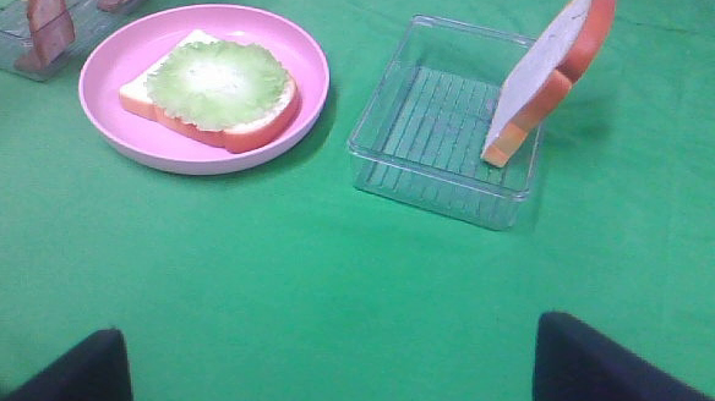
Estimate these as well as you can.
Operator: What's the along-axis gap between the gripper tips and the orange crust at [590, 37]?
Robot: 12.5 in forward.
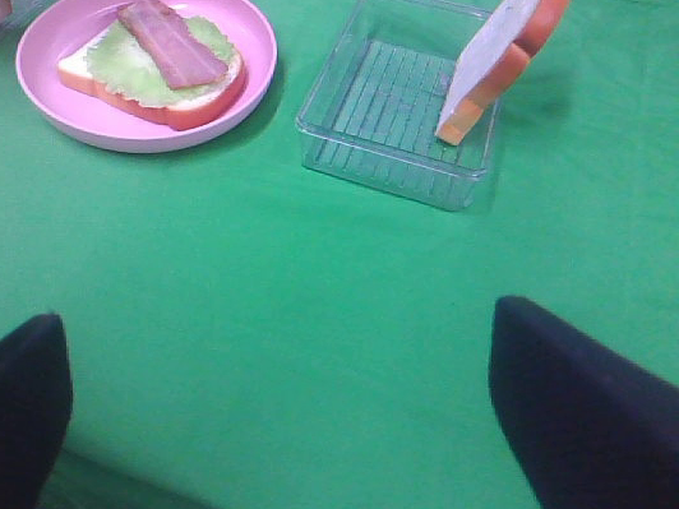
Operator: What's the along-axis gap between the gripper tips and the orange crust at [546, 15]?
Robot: 12.4 in forward.
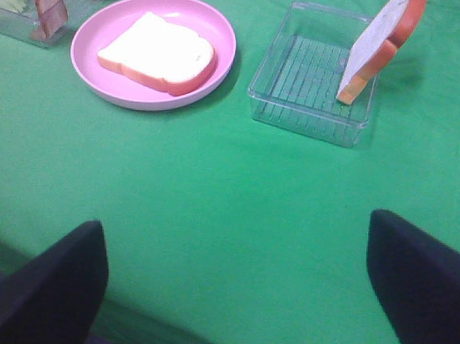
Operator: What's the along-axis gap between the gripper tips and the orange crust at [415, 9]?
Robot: 12.3 in forward.
